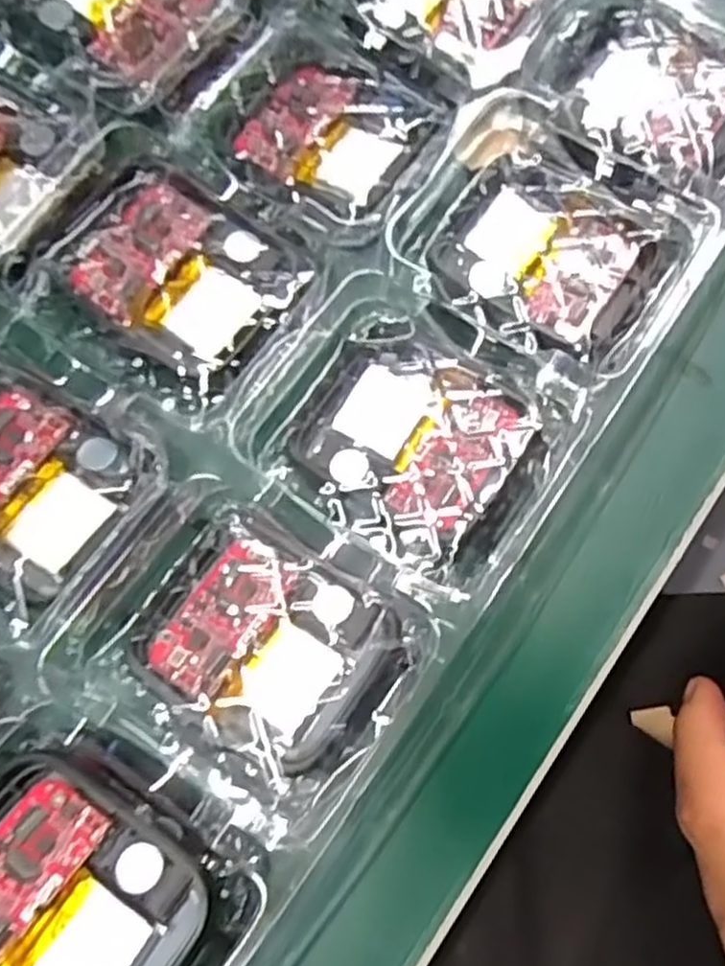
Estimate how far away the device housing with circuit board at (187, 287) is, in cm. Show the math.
Edges: (101, 209), (260, 349)
True size ≈ 4.3 cm
Apparent size = √((260 − 101)² + (349 − 209)²) = 212 px
Focal length ≈ 760 px
Distance = focal length × true size / apparent size = 760 × 4.3 / 212 = 15.4 cm
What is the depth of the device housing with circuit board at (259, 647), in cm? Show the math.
Edges: (172, 567), (389, 717)
True size ≈ 4.8 cm
Apparent size = √((389 − 172)² + (717 − 567)²) = 264 px
Distance = focal length × true size / apparent size = 760 × 4.8 / 264 = 13.8 cm
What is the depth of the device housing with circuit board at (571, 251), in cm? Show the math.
Edges: (451, 215), (643, 308)
True size ≈ 4.4 cm
Apparent size = √((643 − 451)² + (308 − 215)²) = 213 px
Distance = focal length × true size / apparent size = 760 × 4.4 / 213 = 15.7 cm
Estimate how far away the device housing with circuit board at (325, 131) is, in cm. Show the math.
Edges: (376, 80), (285, 201)
True size ≈ 3.3 cm
Apparent size = √((376 − 285)² + (201 − 80)²) = 151 px
Distance = focal length × true size / apparent size = 760 × 3.3 / 151 = 16.6 cm
